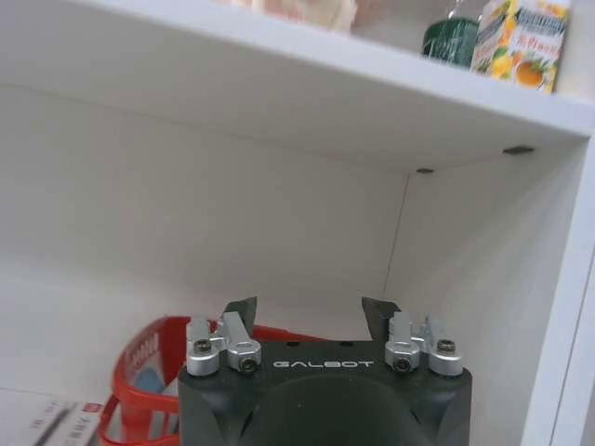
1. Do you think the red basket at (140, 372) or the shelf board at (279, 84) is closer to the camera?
The shelf board.
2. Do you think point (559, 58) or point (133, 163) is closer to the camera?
Point (559, 58).
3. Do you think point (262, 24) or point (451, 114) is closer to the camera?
Point (262, 24).
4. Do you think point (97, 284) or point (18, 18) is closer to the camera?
Point (18, 18).
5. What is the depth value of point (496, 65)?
23.2 centimetres.
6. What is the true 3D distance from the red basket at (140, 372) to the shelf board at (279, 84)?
27.4 centimetres.
